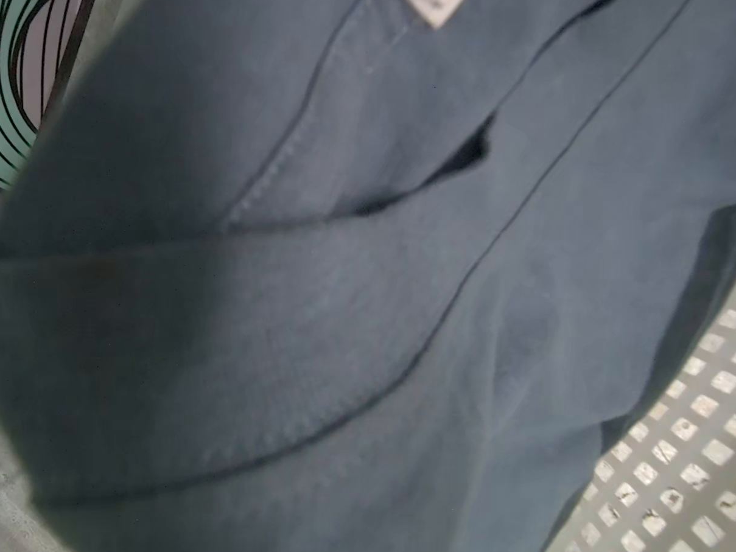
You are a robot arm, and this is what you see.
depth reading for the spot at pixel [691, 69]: 116 mm
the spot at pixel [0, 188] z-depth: 280 mm
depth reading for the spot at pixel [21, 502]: 300 mm
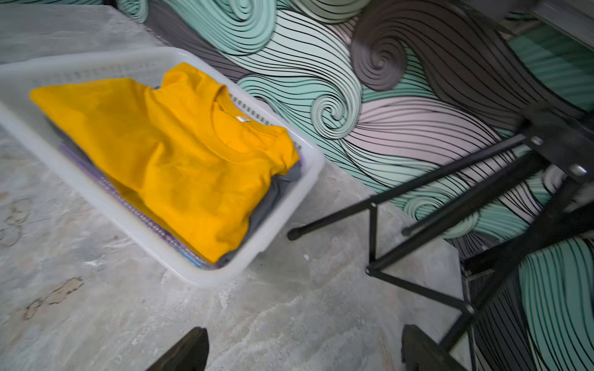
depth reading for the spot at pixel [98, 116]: 248 mm
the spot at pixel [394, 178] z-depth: 526 mm
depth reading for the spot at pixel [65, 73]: 273 mm
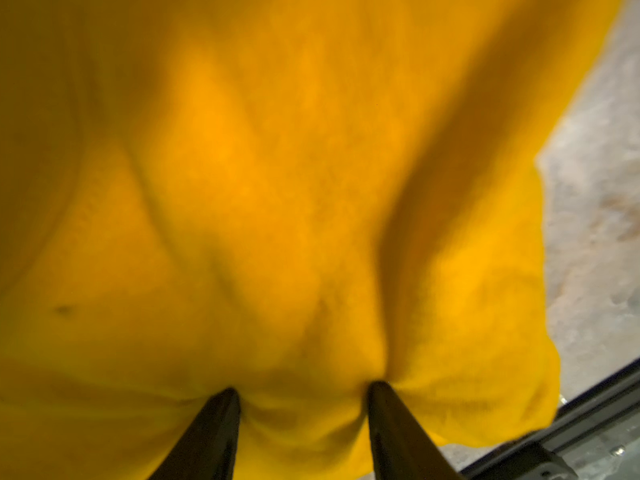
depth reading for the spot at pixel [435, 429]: 96 mm
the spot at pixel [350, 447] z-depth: 91 mm
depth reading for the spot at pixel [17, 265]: 57 mm
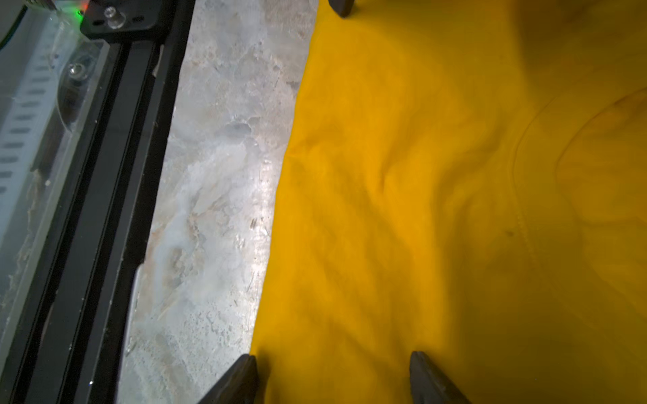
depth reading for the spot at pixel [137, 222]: 145 mm
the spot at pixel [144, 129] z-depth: 155 mm
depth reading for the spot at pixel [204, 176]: 143 mm
